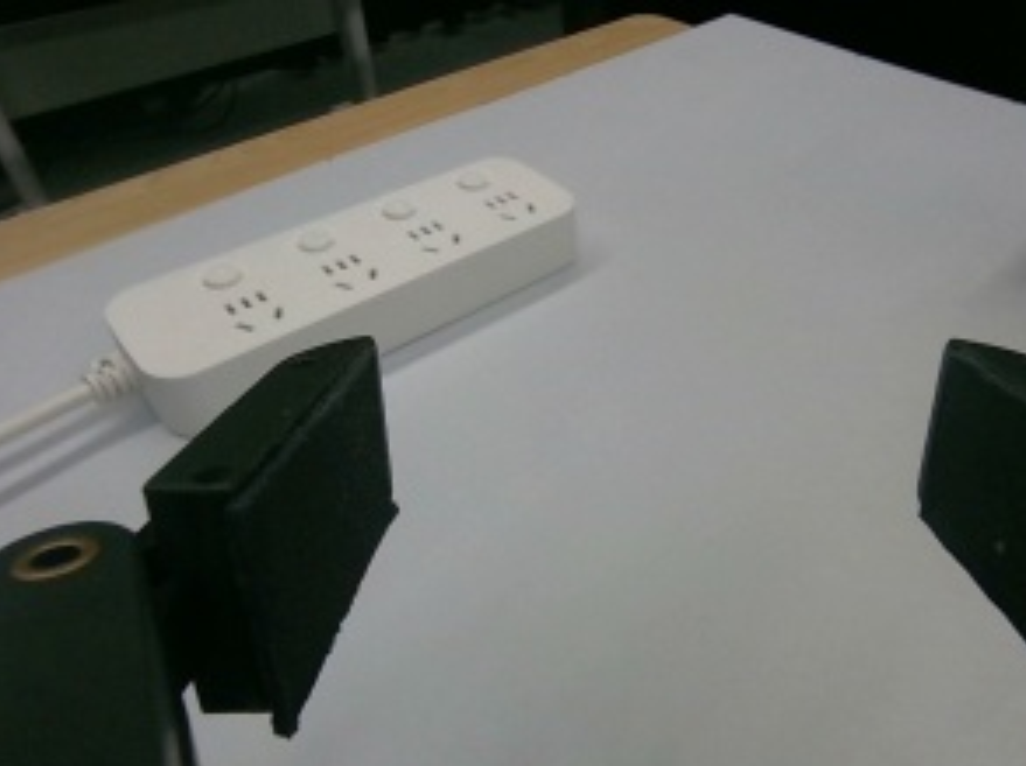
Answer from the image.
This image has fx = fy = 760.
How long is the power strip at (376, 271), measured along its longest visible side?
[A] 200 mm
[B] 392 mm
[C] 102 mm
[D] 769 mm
A
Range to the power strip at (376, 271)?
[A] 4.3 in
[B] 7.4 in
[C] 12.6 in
C
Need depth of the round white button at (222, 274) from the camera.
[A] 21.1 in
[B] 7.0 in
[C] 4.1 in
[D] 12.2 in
D
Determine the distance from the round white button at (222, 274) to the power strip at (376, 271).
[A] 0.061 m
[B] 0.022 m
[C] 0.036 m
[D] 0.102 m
A
